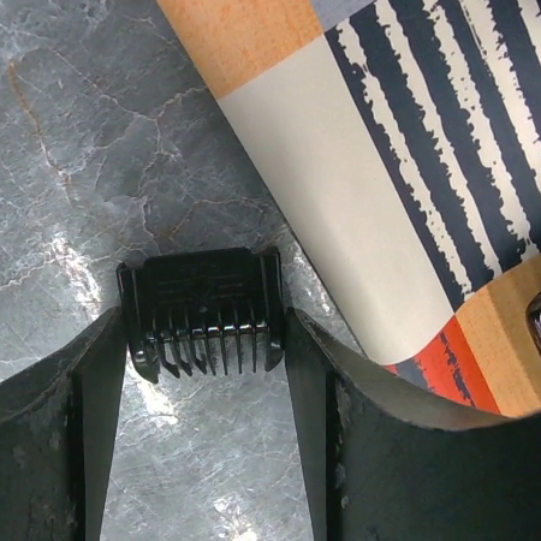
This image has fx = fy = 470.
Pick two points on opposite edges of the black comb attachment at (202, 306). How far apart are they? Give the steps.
Physical span ~ 4.0 cm
Edges: (197, 252), (209, 373)
Apparent span = sqrt((209 - 197)**2 + (373 - 252)**2) = 122 px
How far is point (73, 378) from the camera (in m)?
0.092
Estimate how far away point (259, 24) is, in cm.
11.3
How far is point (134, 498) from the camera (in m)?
0.173
